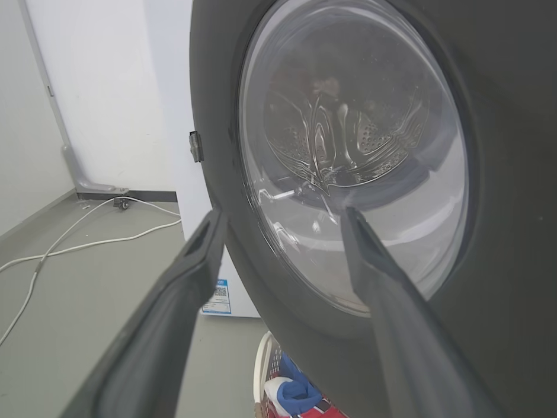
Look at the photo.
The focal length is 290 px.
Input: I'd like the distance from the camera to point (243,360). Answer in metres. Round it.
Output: Close to 0.63 metres.
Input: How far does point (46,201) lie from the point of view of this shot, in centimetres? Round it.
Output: I'd estimate 110 centimetres.
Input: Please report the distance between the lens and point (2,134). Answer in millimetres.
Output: The depth is 909 millimetres.
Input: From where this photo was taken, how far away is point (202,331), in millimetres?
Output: Estimated at 695 millimetres.
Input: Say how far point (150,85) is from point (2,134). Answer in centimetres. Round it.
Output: roughly 49 centimetres
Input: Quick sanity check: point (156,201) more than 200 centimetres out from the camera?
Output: no
